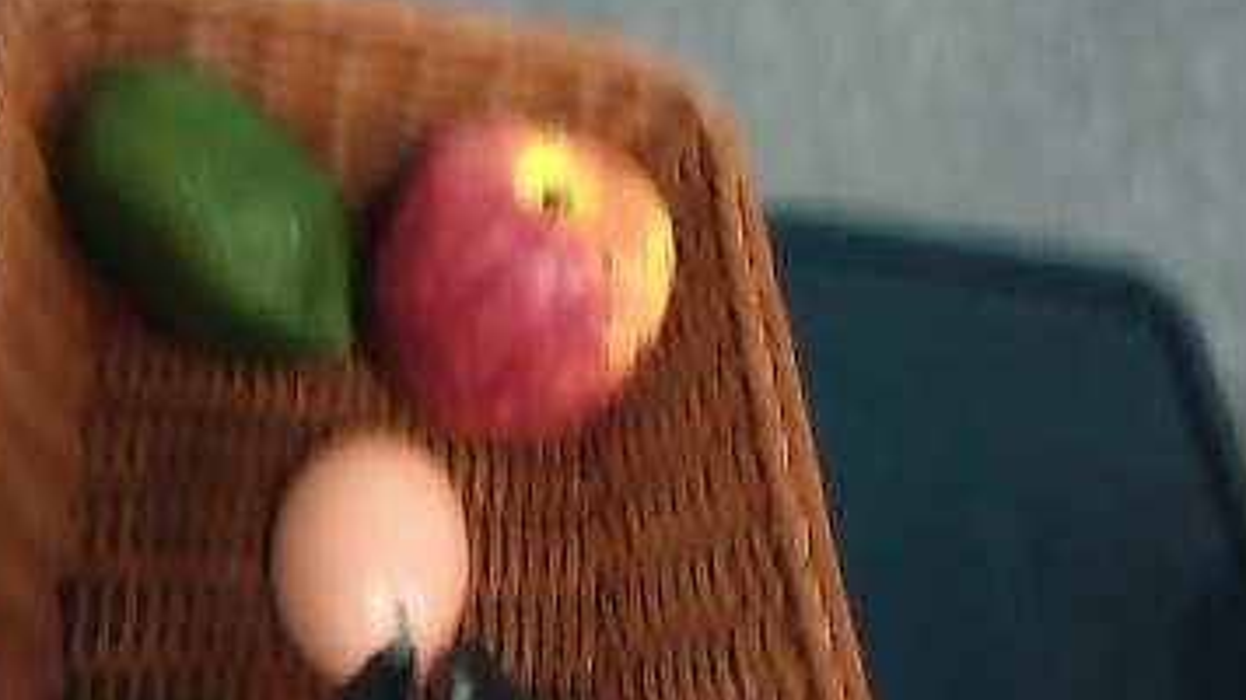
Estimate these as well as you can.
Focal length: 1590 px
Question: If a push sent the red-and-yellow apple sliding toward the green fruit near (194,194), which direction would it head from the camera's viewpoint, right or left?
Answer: left

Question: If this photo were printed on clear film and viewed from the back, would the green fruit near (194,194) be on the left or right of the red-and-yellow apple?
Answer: right

